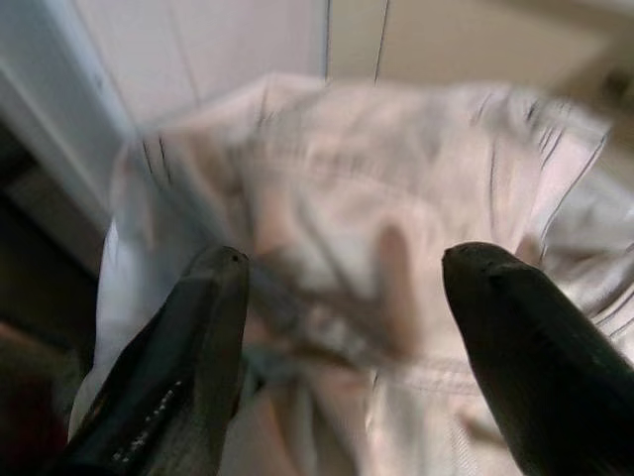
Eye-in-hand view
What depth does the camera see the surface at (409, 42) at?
35.0 cm

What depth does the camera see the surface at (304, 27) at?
33.9 cm

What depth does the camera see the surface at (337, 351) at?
12.3 cm

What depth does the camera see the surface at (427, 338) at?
11.9 cm

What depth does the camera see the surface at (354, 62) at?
40.3 cm

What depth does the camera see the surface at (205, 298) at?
7.3 cm

